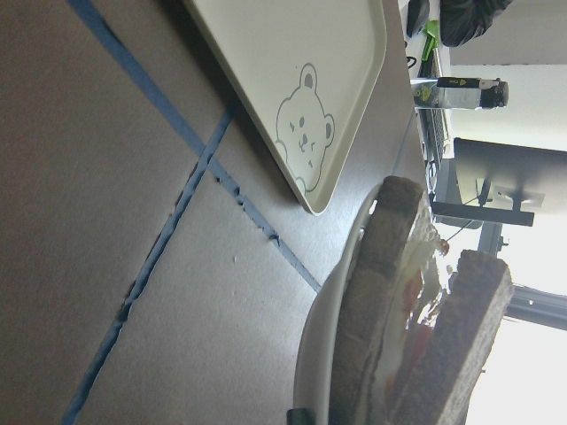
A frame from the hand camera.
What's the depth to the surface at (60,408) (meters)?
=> Close to 0.217 m.
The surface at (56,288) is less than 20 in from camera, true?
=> yes
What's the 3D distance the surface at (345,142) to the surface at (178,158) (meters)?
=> I'd say 0.259 m.
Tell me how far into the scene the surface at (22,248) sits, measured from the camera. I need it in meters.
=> 0.187 m from the camera.
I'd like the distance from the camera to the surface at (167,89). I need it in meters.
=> About 0.246 m.
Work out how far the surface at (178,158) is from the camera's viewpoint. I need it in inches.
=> Around 10.3 in.
